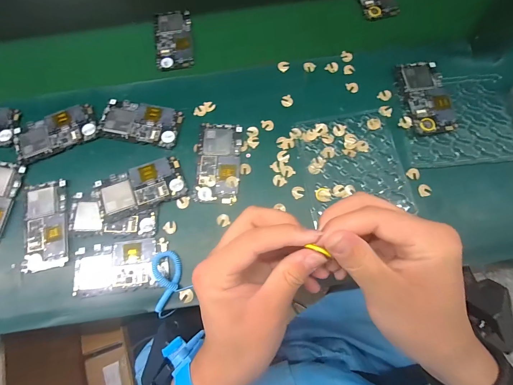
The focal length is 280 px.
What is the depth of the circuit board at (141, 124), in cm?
43.5
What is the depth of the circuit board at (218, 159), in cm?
41.7
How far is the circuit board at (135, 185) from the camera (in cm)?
40.0
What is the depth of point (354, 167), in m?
0.410
